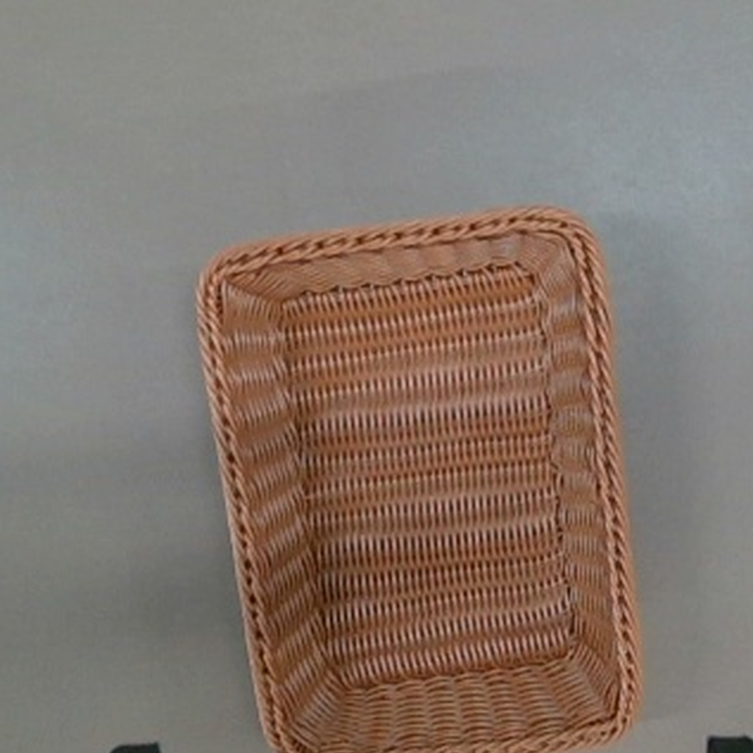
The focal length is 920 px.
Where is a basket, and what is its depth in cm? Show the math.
Position in the image: (409, 376)
Endpoints: (228, 519), (621, 469)
Size in the image = √((621 − 228)² + (519 − 469)²) = 396 px
Physical size ≈ 24.4 cm
Distance = focal length × physical size / size in the image = 920 × 24.4 / 396 = 56.7 cm
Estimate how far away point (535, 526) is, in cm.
62.3
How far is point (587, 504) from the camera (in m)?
0.59
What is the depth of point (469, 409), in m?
0.61
